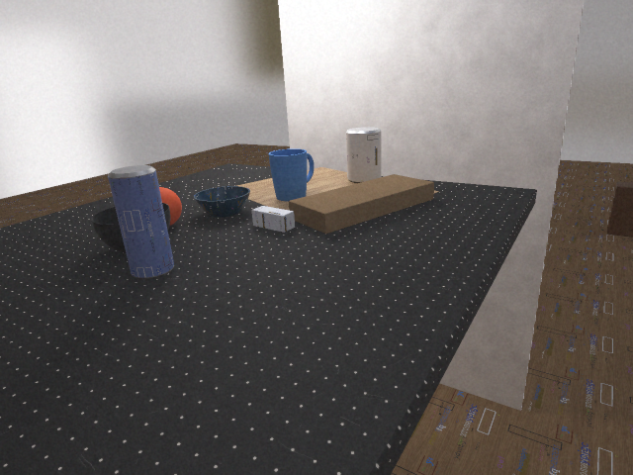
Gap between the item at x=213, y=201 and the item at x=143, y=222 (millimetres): 168
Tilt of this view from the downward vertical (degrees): 69
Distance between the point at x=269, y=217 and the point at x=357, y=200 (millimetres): 144
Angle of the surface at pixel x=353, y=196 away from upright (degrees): 90
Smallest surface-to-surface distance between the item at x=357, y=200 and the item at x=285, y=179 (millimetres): 81
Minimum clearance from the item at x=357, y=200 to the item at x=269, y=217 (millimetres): 17
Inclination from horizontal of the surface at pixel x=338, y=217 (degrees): 90
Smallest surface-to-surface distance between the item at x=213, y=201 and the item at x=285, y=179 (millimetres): 58
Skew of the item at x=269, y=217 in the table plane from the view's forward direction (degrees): 52
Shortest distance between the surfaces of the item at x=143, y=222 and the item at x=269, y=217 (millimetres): 165
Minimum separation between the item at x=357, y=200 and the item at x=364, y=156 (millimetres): 72
